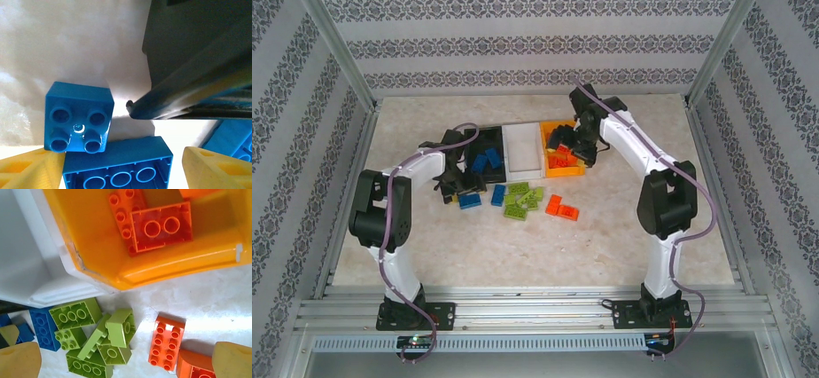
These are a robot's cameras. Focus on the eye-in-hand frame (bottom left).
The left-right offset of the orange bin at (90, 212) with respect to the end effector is 3 cm to the left.
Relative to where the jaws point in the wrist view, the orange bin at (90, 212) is 5 cm up.
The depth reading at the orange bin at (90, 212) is 16 cm.
